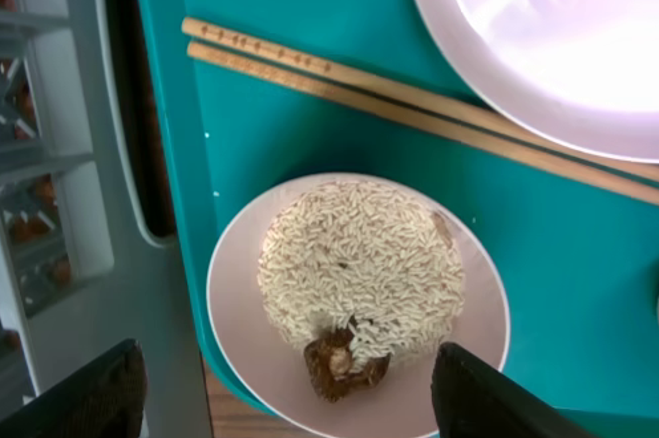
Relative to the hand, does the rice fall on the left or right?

right

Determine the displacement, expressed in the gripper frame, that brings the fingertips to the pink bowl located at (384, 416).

right 1.6 inches, down 3.5 inches, forward 2.4 inches

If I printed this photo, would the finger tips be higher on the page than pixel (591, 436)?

yes

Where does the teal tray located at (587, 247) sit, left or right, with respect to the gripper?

right

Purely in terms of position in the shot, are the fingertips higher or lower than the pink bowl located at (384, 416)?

higher

